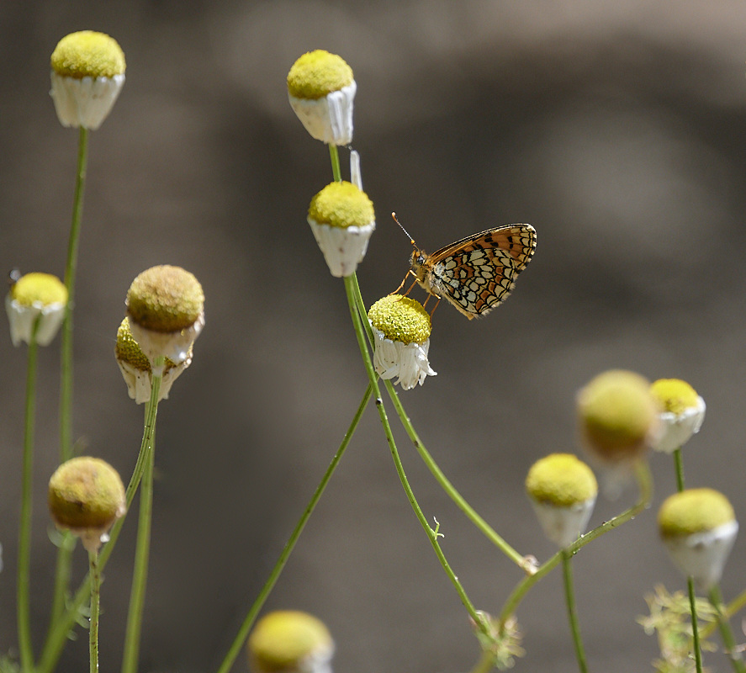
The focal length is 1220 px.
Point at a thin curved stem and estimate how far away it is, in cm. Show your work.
Location: (68, 374)
Edges: (51, 627), (81, 130)
Apparent span = √((81 − 51)² + (627 − 130)²) = 498 px
Real span ≈ 6.4 cm
Depth = focal length × real span / apparent span = 1220 × 6.4 / 498 = 15.7 cm
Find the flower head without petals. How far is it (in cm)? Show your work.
Location: (166, 312)
Edges: (164, 264), (167, 357)
Apparent span = √((167 − 164)² + (357 − 264)²) = 93 px
Real span ≈ 1.1 cm
Depth = focal length × real span / apparent span = 1220 × 1.1 / 93 = 14.4 cm
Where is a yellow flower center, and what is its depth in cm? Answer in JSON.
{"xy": [88, 55], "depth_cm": 15.0}
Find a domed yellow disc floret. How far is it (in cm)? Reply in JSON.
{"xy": [617, 414], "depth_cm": 11.2}
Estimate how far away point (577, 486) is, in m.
0.126
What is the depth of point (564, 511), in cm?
12.6
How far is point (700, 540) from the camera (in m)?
0.118
